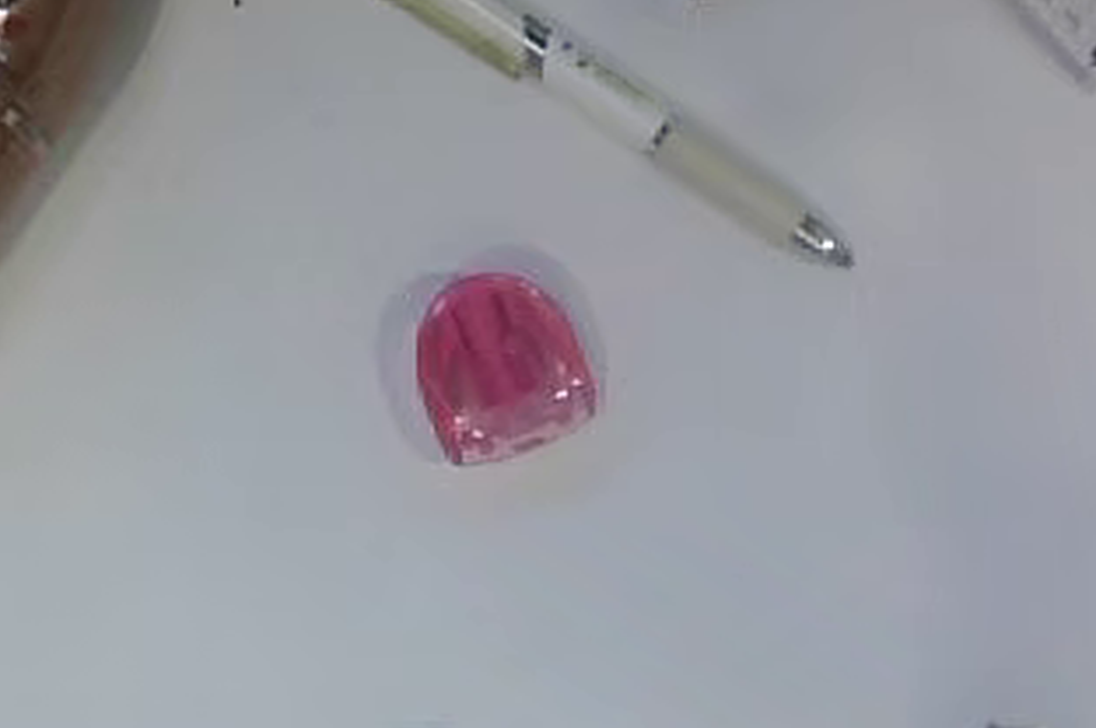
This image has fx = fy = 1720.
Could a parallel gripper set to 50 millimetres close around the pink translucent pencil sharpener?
yes

